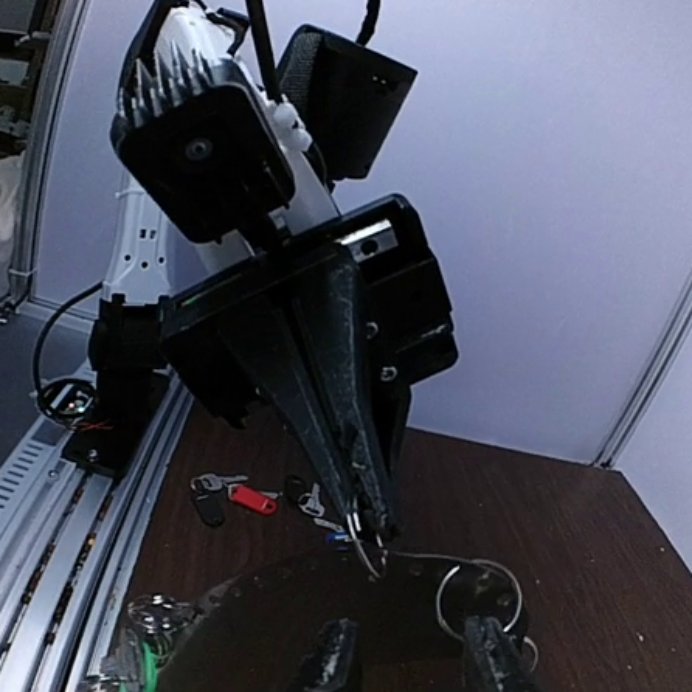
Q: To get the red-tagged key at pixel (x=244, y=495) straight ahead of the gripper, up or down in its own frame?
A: Move the gripper down.
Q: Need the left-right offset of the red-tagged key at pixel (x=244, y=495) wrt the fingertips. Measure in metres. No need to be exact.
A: 0.16 metres left, more or less.
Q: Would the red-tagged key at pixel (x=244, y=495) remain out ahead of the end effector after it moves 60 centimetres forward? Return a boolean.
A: false
